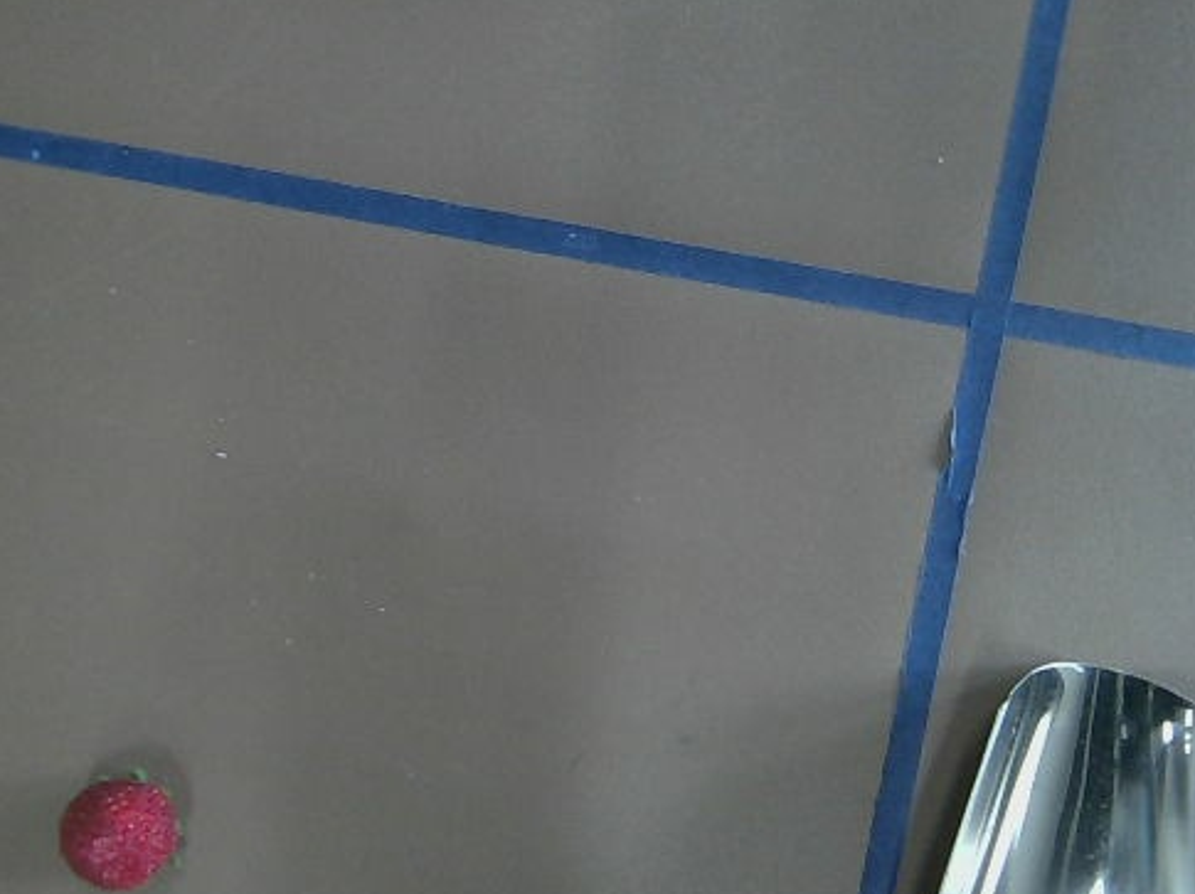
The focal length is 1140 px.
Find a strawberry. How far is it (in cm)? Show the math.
Position in the image: (119, 823)
Edge pixels: (81, 792), (158, 869)
Apparent span = sqrt((158 - 81)^2 + (869 - 792)^2) = 109 px
Real span: about 3.1 cm
Depth = focal length * real span / apparent span = 1140 * 3.1 / 109 = 32.4 cm
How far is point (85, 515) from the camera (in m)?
0.342
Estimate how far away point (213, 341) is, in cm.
33.9
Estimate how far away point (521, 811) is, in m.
0.336
